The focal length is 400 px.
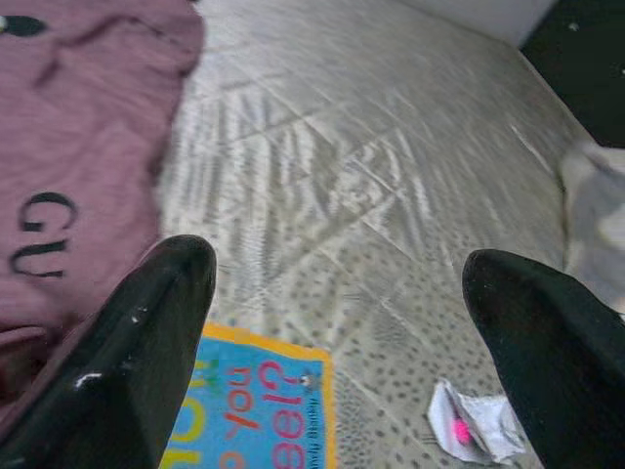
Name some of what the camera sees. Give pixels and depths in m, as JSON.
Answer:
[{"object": "book", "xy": [255, 425], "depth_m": 0.312}, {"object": "wrapper", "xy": [473, 429], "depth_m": 0.386}]

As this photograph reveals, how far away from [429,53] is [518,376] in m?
1.125

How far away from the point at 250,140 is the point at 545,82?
3.771ft

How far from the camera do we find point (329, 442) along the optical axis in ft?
1.103

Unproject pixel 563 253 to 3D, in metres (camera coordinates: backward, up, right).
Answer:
(-0.677, -0.030, 0.426)

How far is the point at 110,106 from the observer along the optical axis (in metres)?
0.443

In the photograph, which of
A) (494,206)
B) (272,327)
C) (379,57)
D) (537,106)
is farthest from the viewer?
(537,106)

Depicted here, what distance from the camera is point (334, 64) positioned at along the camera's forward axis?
791 millimetres

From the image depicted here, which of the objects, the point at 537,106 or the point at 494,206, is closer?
the point at 494,206

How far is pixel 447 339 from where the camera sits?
460 millimetres

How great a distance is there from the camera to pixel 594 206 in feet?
2.195

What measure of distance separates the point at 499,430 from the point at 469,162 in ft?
1.670

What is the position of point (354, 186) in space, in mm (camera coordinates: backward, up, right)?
(-573, 72, 56)

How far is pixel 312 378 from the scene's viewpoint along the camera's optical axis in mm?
364

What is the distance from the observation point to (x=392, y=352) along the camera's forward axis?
42.1 centimetres

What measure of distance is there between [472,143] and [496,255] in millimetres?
798

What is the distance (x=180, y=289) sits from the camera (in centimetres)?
7.7

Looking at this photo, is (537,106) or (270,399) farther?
(537,106)
